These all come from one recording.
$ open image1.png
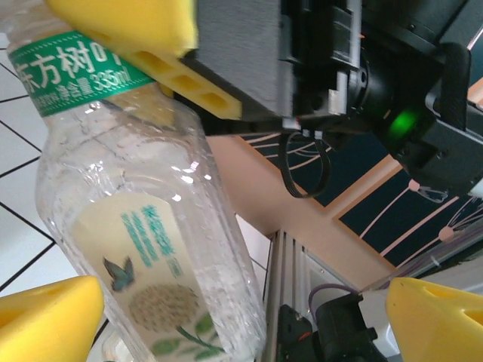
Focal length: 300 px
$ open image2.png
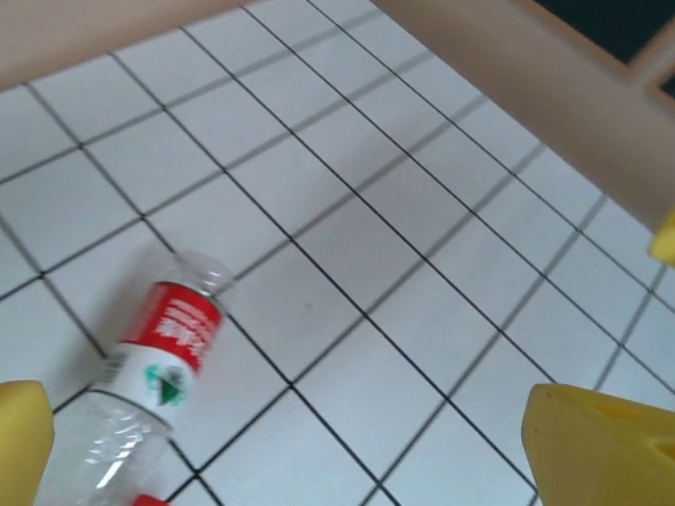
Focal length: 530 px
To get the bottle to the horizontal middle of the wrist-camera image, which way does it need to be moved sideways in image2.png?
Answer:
Right
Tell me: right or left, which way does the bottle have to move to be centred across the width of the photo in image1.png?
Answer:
Right
